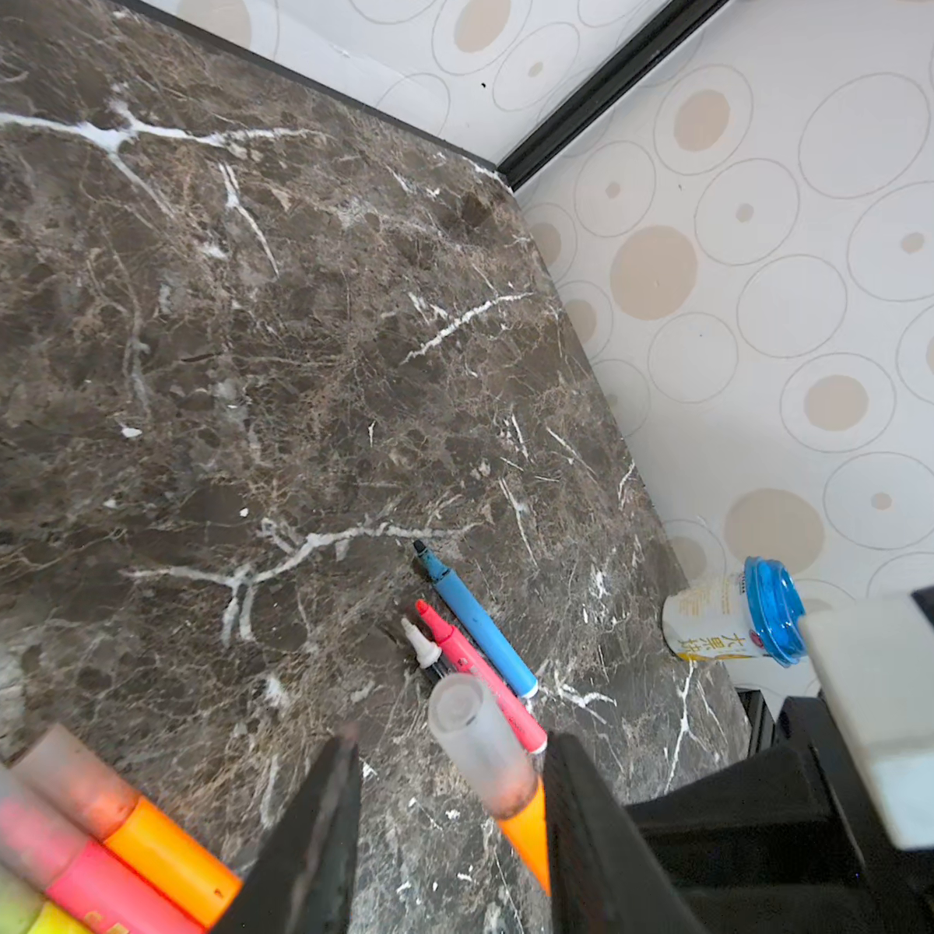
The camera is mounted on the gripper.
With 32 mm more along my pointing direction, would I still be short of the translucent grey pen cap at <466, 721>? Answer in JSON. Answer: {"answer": false}
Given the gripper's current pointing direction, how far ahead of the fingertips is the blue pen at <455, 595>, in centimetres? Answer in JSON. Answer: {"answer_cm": 18.7}
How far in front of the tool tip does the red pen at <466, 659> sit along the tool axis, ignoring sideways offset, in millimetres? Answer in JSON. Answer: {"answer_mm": 160}
